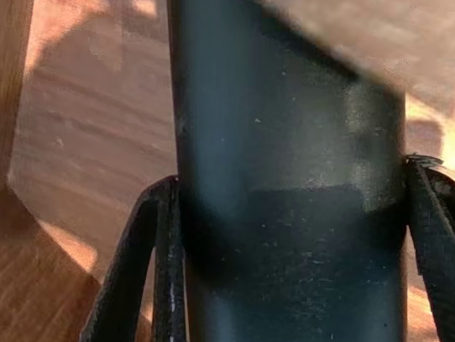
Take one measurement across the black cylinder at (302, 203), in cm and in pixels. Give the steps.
Real size ~ 4.3 cm
Opposite edges: (181, 208), (403, 199)
Size in the image = sqrt((403 - 181)**2 + (208 - 199)**2) = 222 px
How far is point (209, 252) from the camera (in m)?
0.10
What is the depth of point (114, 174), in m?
0.20
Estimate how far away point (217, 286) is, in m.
0.10
